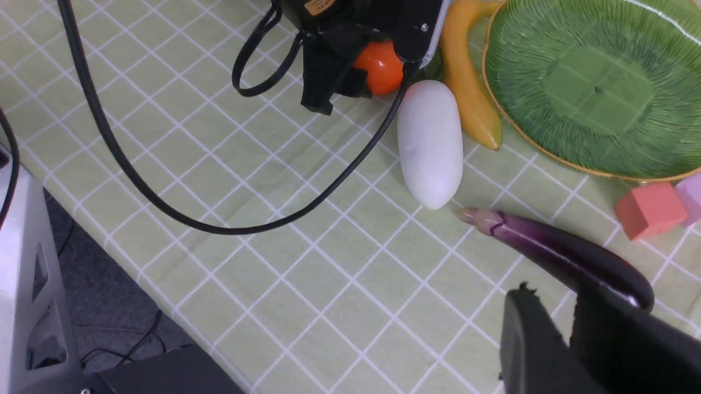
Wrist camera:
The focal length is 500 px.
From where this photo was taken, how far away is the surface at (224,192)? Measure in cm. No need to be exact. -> 47 centimeters
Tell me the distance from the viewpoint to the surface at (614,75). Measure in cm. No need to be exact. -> 51 centimeters
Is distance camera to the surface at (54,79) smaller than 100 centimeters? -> yes
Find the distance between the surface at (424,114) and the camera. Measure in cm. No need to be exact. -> 44 centimeters
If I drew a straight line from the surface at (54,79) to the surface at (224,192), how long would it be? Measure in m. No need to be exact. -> 0.24 meters
